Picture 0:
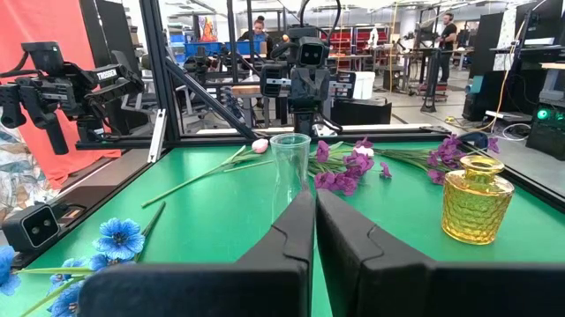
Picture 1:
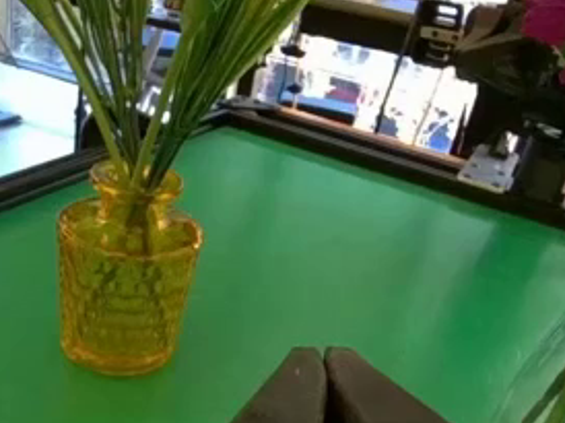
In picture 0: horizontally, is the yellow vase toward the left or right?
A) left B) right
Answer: B
